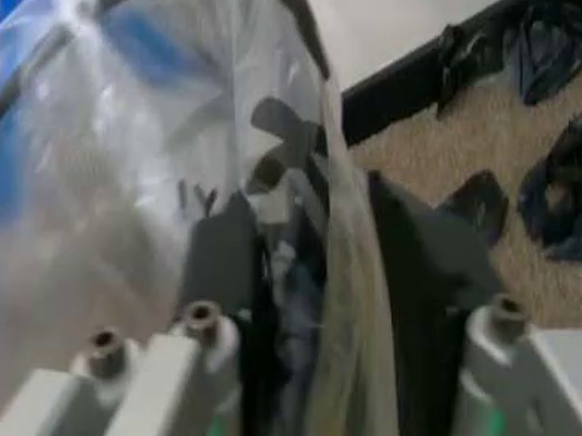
1. How far away does point (506, 234) sit from the point where this was shot? Roughly is fine.
Roughly 0.38 m
2. distance camera point (491, 39)
Roughly is fine.
Roughly 0.44 m
3. In this picture, how far from the camera is point (402, 168)? Roughly is fine.
Roughly 0.48 m
4. What's the depth to point (548, 95)? Roughly is fine.
Roughly 0.42 m
5. How much distance lies between point (548, 95) and point (515, 66), point to point? Roughly is fine.
Roughly 0.03 m
